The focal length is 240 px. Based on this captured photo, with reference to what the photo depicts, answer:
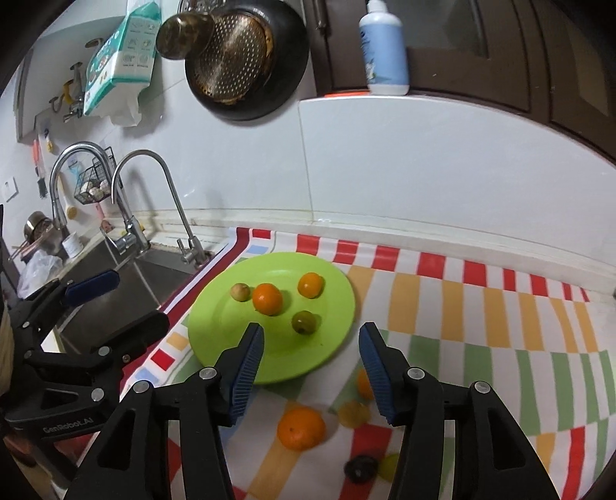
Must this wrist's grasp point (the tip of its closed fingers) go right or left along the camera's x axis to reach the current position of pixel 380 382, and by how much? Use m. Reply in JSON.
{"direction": "right", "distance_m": 0.024}

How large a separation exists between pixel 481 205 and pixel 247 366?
13.87 inches

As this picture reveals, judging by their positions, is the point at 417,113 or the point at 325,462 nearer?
the point at 325,462

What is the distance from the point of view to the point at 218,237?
492 millimetres

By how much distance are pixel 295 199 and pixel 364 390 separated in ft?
1.020

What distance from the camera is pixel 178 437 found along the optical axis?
16.9 cm

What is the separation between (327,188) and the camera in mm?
357

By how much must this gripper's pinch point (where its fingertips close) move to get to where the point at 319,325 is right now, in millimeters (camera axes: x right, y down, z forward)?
(8, 35, 140)

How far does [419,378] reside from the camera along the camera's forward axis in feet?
0.224

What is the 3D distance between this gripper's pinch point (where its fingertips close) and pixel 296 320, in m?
0.132

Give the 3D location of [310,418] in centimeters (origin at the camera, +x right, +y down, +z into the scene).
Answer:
(-0.1, 12.6, 16.4)

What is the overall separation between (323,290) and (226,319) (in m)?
0.136

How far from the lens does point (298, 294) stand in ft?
1.048

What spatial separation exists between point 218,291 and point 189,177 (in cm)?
29.1

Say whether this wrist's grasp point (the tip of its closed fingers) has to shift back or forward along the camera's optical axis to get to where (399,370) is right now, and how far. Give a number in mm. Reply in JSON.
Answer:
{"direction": "back", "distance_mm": 54}

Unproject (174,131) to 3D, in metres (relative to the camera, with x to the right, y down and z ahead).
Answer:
(-0.286, -0.279, 0.378)

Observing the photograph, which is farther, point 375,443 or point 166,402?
point 375,443

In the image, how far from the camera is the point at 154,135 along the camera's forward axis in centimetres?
40.0

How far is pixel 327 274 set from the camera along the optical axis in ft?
1.069

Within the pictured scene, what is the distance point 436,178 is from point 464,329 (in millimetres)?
203

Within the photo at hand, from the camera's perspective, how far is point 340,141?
30.1 cm

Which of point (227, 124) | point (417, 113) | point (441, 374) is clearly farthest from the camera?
point (227, 124)

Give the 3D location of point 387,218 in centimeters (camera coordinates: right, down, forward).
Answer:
(11.8, -7.1, 34.9)

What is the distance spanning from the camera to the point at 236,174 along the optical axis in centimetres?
40.0

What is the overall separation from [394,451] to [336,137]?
1.234 feet

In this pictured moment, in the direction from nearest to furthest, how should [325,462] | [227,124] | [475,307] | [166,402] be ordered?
[166,402], [325,462], [475,307], [227,124]
